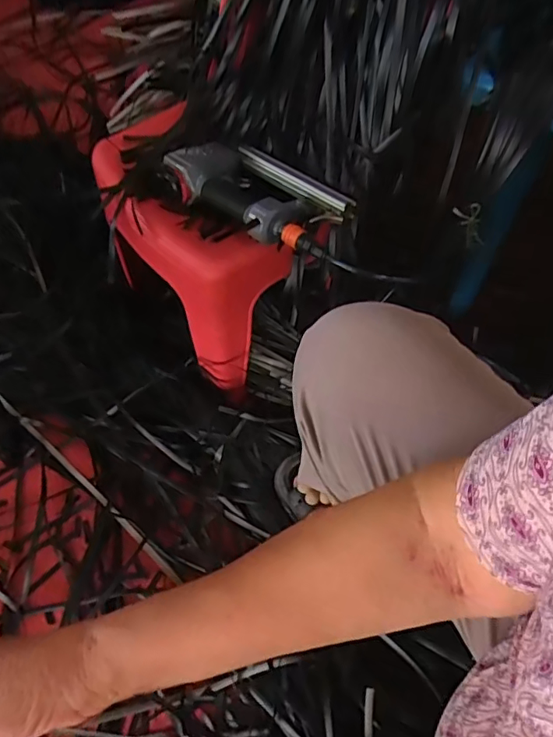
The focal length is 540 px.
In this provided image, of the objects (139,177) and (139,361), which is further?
(139,361)

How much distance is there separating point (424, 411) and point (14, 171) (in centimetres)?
120.6

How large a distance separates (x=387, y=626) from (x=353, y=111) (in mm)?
613

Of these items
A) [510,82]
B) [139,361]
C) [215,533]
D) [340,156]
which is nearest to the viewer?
[510,82]

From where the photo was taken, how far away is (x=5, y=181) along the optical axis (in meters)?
1.24

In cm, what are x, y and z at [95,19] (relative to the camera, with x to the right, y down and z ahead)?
(-60.2, -116.2, 178.0)

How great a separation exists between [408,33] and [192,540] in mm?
725

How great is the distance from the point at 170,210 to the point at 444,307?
48.6 cm

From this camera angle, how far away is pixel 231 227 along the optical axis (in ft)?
2.34

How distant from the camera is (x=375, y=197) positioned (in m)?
0.70

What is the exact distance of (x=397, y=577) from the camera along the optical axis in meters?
0.31

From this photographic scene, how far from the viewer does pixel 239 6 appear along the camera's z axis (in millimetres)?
775

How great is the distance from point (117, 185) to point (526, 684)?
0.75m

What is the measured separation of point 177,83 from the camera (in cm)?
105.3

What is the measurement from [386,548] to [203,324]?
0.52 metres

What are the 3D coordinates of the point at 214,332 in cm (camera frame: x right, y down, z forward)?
(-9.1, -5.3, 78.3)

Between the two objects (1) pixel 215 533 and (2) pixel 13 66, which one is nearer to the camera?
(1) pixel 215 533

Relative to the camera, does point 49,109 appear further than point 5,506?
Yes

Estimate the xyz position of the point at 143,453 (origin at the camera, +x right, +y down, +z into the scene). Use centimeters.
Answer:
(-21.1, 13.5, 85.0)

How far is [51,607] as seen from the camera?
752mm

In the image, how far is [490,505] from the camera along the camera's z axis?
270 millimetres

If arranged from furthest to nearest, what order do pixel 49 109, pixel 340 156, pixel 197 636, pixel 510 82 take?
pixel 49 109
pixel 340 156
pixel 510 82
pixel 197 636

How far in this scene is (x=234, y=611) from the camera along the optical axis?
300 millimetres
